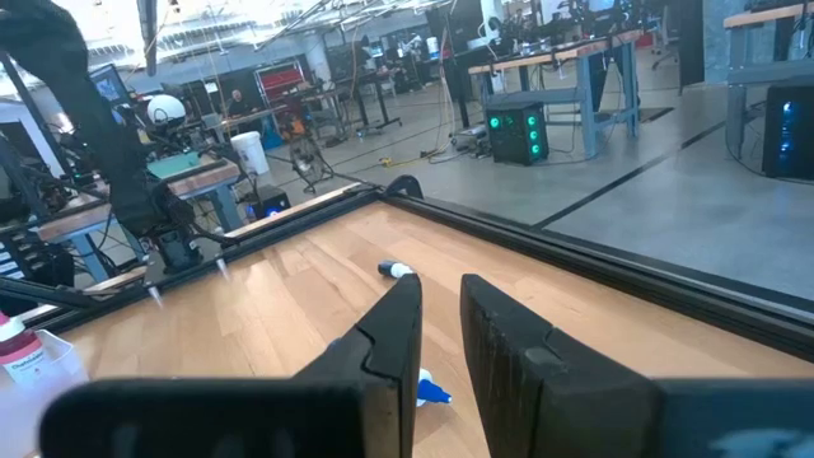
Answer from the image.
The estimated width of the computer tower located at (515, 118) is 1.6 ft.
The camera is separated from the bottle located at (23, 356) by 1.4 ft.
